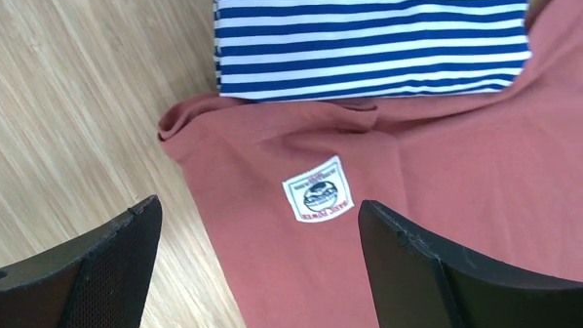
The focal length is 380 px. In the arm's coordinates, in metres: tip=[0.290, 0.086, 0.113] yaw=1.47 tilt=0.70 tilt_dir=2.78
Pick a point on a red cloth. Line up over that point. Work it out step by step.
Red cloth: pixel (484, 170)
Where the gripper would land: (232, 162)
Offset right in the image ≈ 0.191 m
Offset up in the image ≈ -0.016 m
Image right, in the arm's axes = (cos(yaw), sin(yaw)) = (cos(1.47), sin(1.47)) = (0.101, 0.995)
Image up, in the arm's axes = (-sin(yaw), cos(yaw)) = (-0.995, 0.101)
Move = offset right × image right + offset up × image up = 0.191 × (0.101, 0.995) + (-0.016) × (-0.995, 0.101) = (0.035, 0.188) m
New position = tip + move = (0.290, 0.086) + (0.035, 0.188) = (0.325, 0.274) m
Length of the move = √(0.035² + 0.188²) = 0.191 m
Lined up before moving (within 0.02 m)? 0.191 ≥ 0.02, so no
